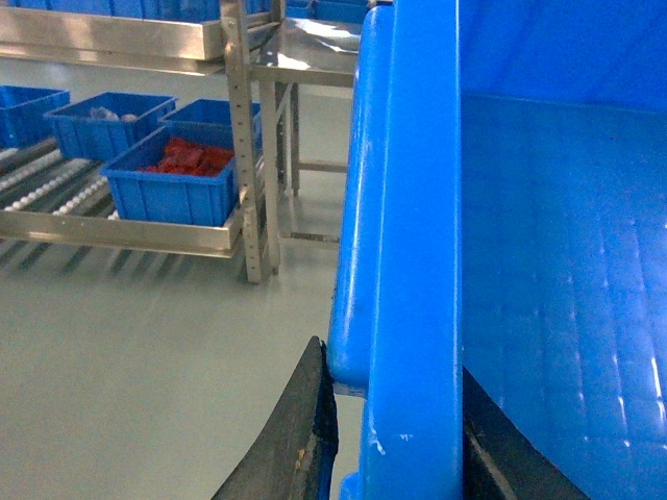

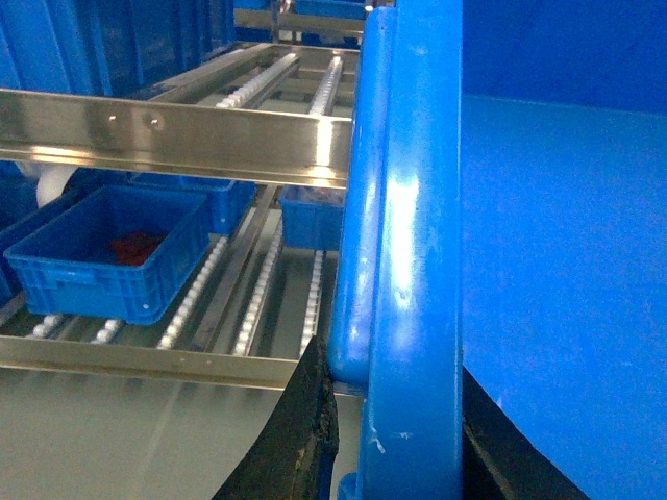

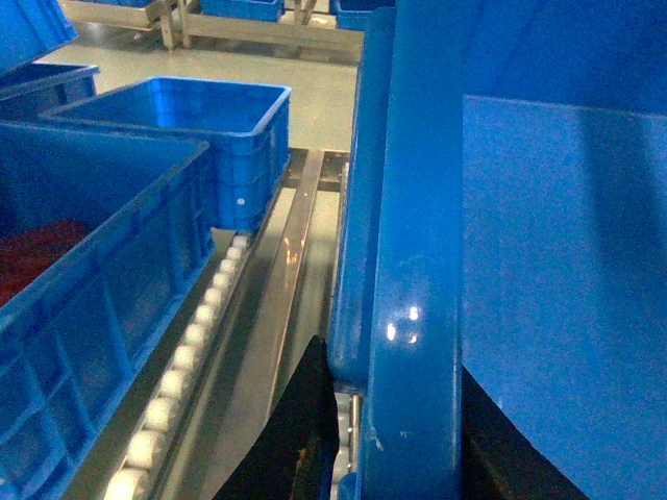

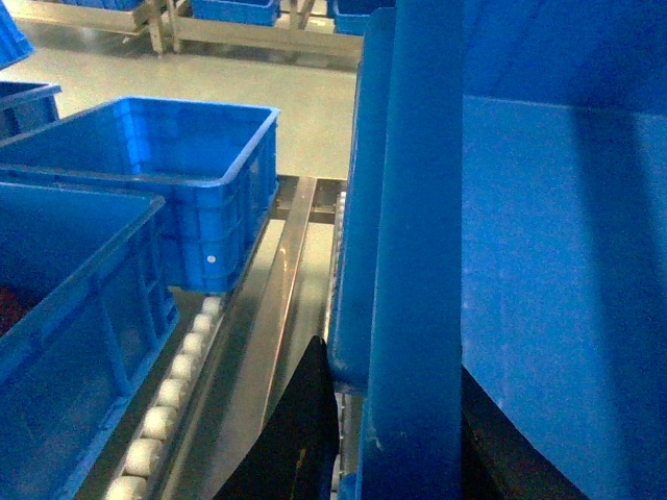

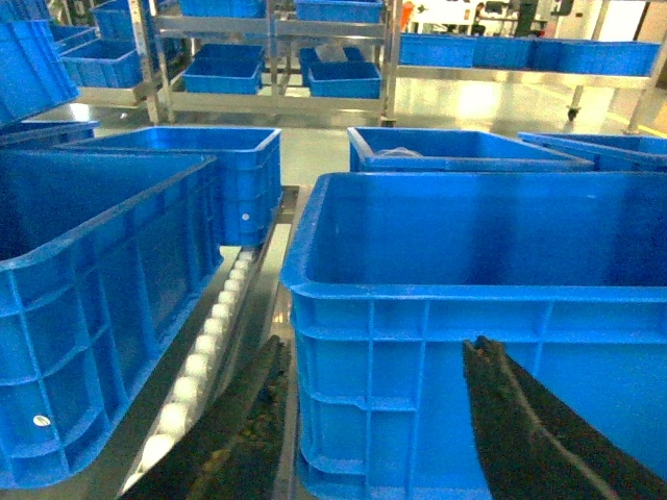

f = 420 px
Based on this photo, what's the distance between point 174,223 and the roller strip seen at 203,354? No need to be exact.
Approximately 148mm
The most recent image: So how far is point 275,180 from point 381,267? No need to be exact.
Approximately 495mm
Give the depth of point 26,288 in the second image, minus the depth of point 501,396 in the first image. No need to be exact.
727mm
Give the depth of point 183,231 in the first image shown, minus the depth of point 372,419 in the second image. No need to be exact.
1213mm
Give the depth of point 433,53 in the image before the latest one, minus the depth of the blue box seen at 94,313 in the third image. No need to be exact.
-259mm
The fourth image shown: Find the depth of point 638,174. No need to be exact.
Approximately 268mm
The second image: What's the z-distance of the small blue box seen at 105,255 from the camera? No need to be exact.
Approximately 1171mm
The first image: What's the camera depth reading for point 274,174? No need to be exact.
Approximately 1386mm
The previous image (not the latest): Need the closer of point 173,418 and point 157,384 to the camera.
Point 173,418
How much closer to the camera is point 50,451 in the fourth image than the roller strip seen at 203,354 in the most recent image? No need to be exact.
130mm
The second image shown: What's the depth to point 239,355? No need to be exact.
Approximately 959mm
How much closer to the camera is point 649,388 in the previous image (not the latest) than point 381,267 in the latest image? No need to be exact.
311mm
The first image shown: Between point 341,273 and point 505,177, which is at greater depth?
Point 505,177
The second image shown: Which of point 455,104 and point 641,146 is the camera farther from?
Point 641,146
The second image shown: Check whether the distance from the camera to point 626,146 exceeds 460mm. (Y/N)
N
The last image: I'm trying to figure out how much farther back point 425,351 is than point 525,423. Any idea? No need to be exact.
Approximately 157mm
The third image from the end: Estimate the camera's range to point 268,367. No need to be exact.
Approximately 493mm
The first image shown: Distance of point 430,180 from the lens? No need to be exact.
Approximately 79mm
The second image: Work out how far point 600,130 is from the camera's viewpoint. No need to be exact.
Approximately 273mm
